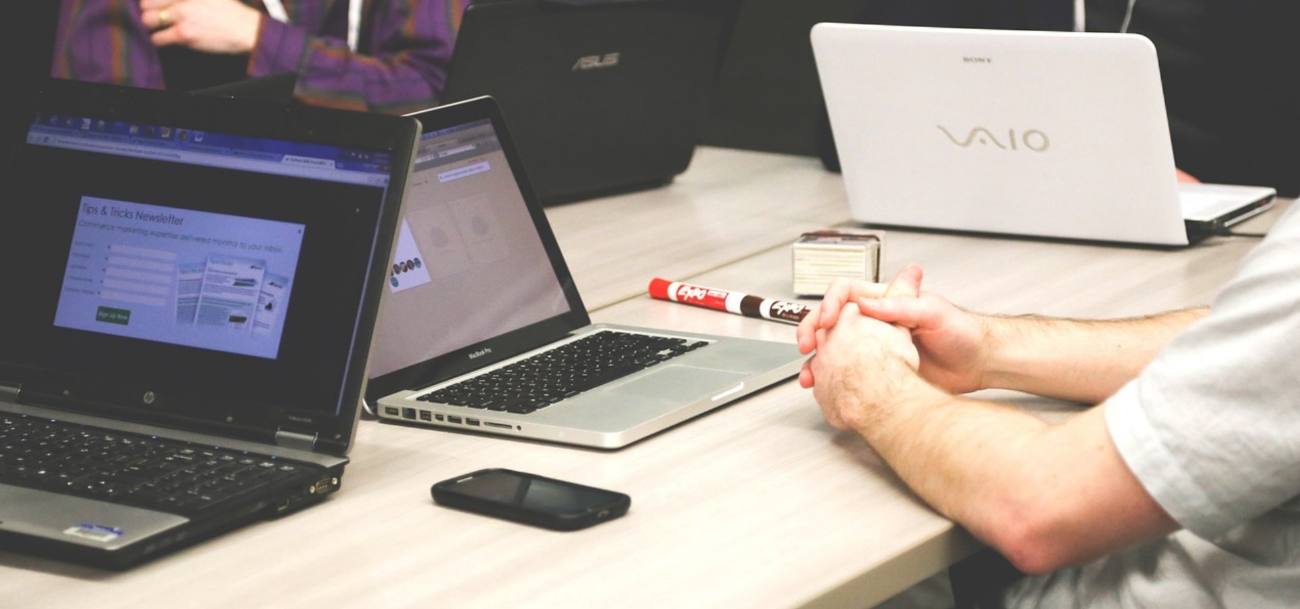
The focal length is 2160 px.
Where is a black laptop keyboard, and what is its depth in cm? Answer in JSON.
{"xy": [562, 371], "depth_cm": 158.2}
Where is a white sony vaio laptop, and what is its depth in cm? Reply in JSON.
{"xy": [1014, 137], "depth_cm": 193.5}
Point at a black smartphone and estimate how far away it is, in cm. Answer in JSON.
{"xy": [532, 497], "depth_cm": 135.9}
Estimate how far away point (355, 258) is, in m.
1.413
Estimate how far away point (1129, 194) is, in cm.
190.8
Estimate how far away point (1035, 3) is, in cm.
248.2
